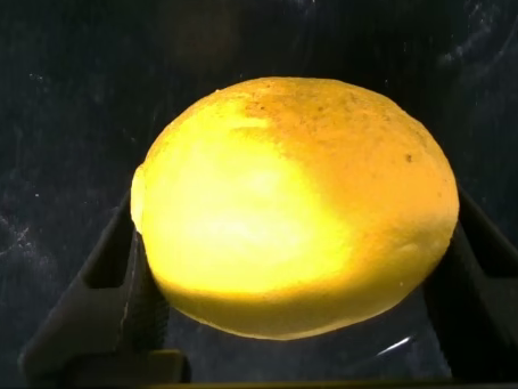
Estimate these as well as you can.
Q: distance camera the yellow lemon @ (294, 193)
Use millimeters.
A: 64
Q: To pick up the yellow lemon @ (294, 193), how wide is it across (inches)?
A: 2.7
